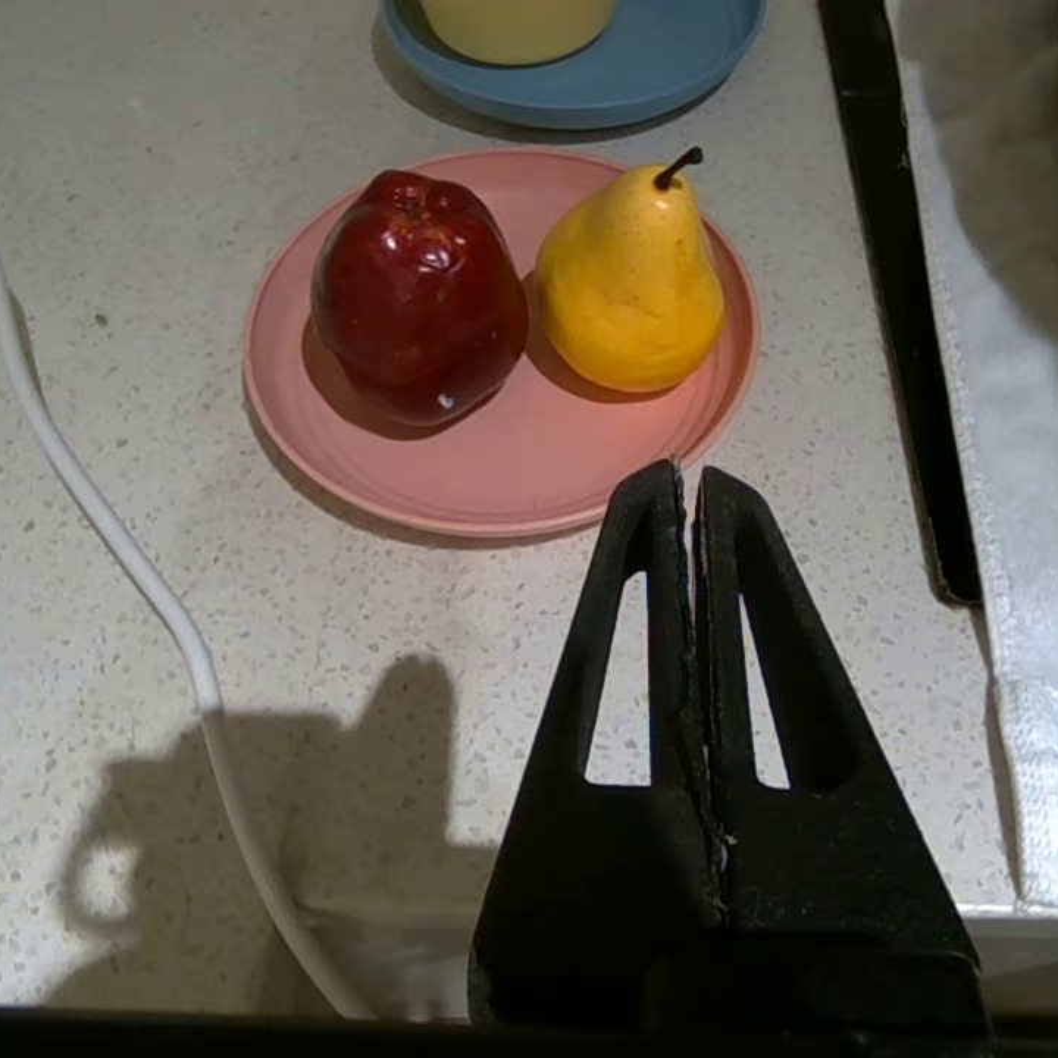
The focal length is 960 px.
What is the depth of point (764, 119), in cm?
44.7
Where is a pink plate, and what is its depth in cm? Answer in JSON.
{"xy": [512, 475], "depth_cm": 34.1}
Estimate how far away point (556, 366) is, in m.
0.367
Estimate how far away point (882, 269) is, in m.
0.399
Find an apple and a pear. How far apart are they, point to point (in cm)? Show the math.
Apple: pixel (420, 299), depth: about 30.6 cm
Pear: pixel (629, 291), depth: about 32.3 cm
Offset across the image: about 6.8 cm
Depth offset = 32.3 - 30.6 = 1.7 cm
Straight-line distance = sqrt(offset across the image^2 + depth offset^2) = sqrt(6.8^2 + 1.7^2) = 7.0 cm
